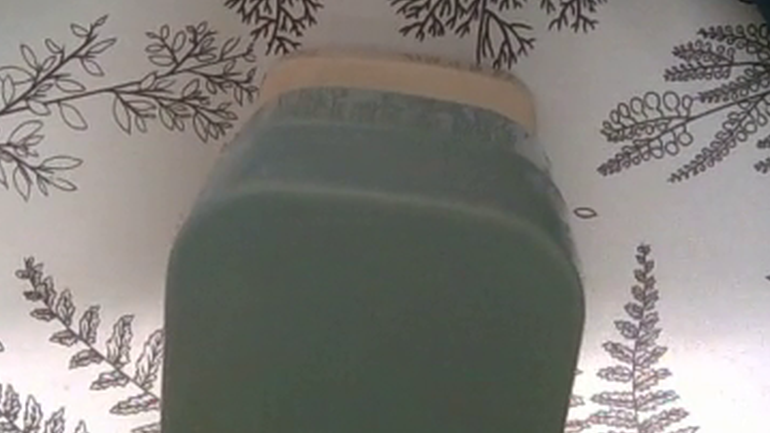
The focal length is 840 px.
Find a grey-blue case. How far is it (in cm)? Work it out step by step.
Pixel: (372, 374)
Edge pixels: (166, 358), (573, 377)
Size in pixels = √((573 − 166)² + (377 − 358)²) = 407 px
True size ≈ 3.2 cm
Depth = focal length × true size / size in pixels = 840 × 3.2 / 407 = 6.6 cm
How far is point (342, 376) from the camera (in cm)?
6.6
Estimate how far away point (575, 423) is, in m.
0.129
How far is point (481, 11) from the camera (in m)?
0.122
